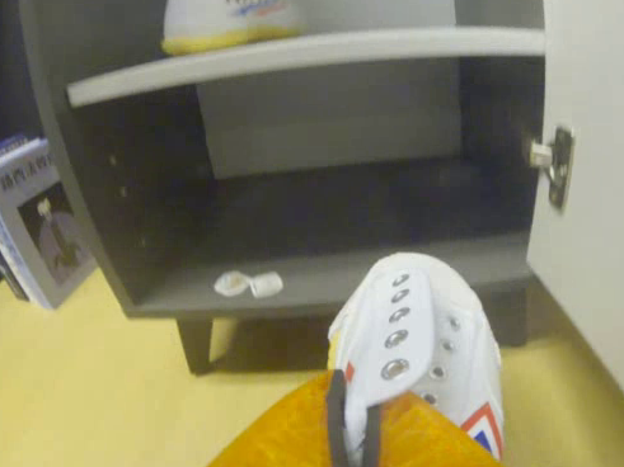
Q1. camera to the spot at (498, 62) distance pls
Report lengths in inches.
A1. Close to 13.2 inches.

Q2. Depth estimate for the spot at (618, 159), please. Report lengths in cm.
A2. Maybe 17.7 centimetres.

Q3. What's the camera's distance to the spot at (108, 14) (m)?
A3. 0.273 metres from the camera.

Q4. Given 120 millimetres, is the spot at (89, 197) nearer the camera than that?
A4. no

